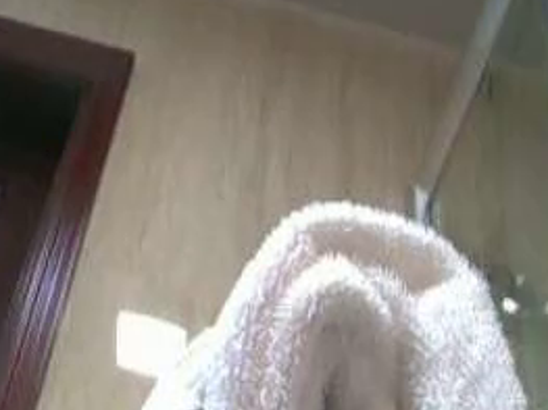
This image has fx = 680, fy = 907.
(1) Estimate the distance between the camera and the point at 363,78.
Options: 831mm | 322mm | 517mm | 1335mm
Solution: 1335mm
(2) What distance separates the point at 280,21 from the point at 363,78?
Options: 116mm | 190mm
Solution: 190mm
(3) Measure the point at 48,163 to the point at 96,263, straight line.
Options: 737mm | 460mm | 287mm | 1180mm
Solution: 287mm
